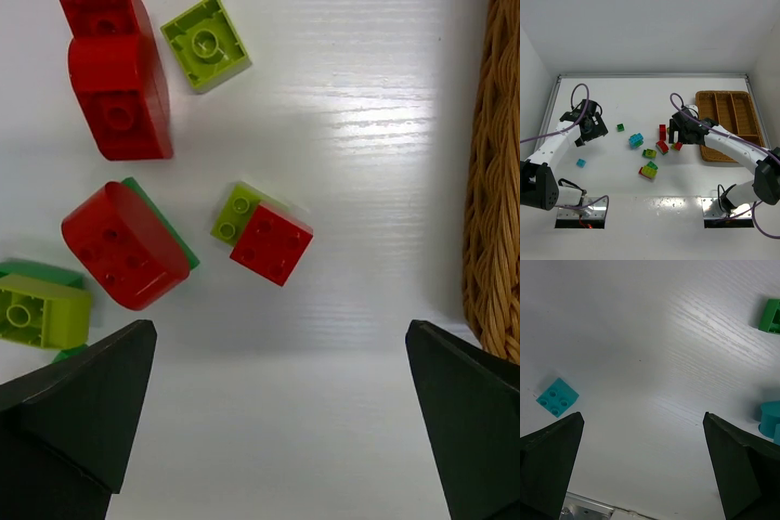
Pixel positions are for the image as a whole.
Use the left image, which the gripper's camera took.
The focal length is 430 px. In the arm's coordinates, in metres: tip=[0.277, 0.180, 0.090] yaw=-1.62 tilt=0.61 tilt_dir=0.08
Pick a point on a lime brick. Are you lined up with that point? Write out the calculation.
Lime brick: pixel (236, 213)
Spot straight below the gripper: (292, 274)
Gap right in the picture: about -0.030 m
Gap up in the picture: about 0.028 m
Picture right, in the arm's axes = (cos(yaw), sin(yaw)) = (cos(-1.62), sin(-1.62)) = (-0.049, -0.999)
Picture up, in the arm's axes = (-sin(yaw), cos(yaw)) = (0.999, -0.049)
Move = gap right * picture right + gap up * picture up = -0.030 * (-0.049, -0.999) + 0.028 * (0.999, -0.049) = (0.029, 0.029) m
Target = tip + move = (0.277, 0.180) + (0.029, 0.029) = (0.306, 0.209) m
Length of the move = sqrt(0.029^2 + 0.029^2) = 0.041 m
Lined up (within 0.02 m)? 0.041 >= 0.02, so no
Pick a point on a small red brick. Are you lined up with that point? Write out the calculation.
Small red brick: pixel (272, 245)
Spot straight below the gripper: (292, 274)
Gap right in the picture: about -0.010 m
Gap up in the picture: about 0.015 m
Picture right, in the arm's axes = (cos(yaw), sin(yaw)) = (cos(-1.62), sin(-1.62)) = (-0.049, -0.999)
Picture up, in the arm's axes = (-sin(yaw), cos(yaw)) = (0.999, -0.049)
Move = gap right * picture right + gap up * picture up = -0.010 * (-0.049, -0.999) + 0.015 * (0.999, -0.049) = (0.015, 0.009) m
Target = tip + move = (0.277, 0.180) + (0.015, 0.009) = (0.292, 0.189) m
Length of the move = sqrt(0.015^2 + 0.009^2) = 0.017 m
Lined up (within 0.02 m)? 0.017 < 0.02, so yes
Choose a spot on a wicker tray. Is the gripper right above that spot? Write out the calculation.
Wicker tray: pixel (507, 217)
Spot straight below the gripper: (292, 274)
Gap right in the picture: about 0.094 m
Gap up in the picture: about 0.033 m
Picture right, in the arm's axes = (cos(yaw), sin(yaw)) = (cos(-1.62), sin(-1.62)) = (-0.049, -0.999)
Picture up, in the arm's axes = (-sin(yaw), cos(yaw)) = (0.999, -0.049)
Move = gap right * picture right + gap up * picture up = 0.094 * (-0.049, -0.999) + 0.033 * (0.999, -0.049) = (0.028, -0.096) m
Target = tip + move = (0.277, 0.180) + (0.028, -0.096) = (0.305, 0.084) m
Length of the move = sqrt(0.028^2 + (-0.096)^2) = 0.100 m
Lined up (within 0.02 m)? 0.100 >= 0.02, so no
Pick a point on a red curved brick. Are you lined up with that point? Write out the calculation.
Red curved brick: pixel (124, 244)
Spot straight below the gripper: (292, 274)
Gap right in the picture: about -0.080 m
Gap up in the picture: about 0.017 m
Picture right, in the arm's axes = (cos(yaw), sin(yaw)) = (cos(-1.62), sin(-1.62)) = (-0.049, -0.999)
Picture up, in the arm's axes = (-sin(yaw), cos(yaw)) = (0.999, -0.049)
Move = gap right * picture right + gap up * picture up = -0.080 * (-0.049, -0.999) + 0.017 * (0.999, -0.049) = (0.021, 0.079) m
Target = tip + move = (0.277, 0.180) + (0.021, 0.079) = (0.298, 0.259) m
Length of the move = sqrt(0.021^2 + 0.079^2) = 0.082 m
Lined up (within 0.02 m)? 0.082 >= 0.02, so no
